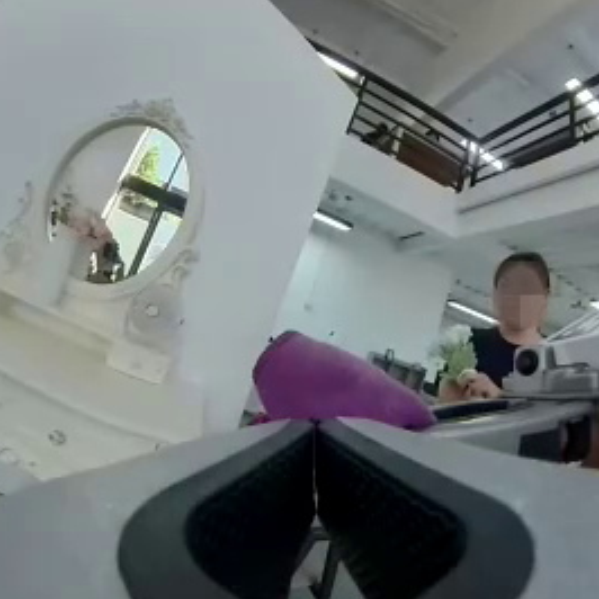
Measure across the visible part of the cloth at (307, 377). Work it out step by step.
Actual size ≈ 6.8 cm
Edge pixels: (253, 374), (399, 383)
Size in pixels = √((399 − 253)² + (383 − 374)²) = 146 px
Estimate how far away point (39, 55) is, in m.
0.955
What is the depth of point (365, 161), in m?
3.034
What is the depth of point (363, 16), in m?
4.711
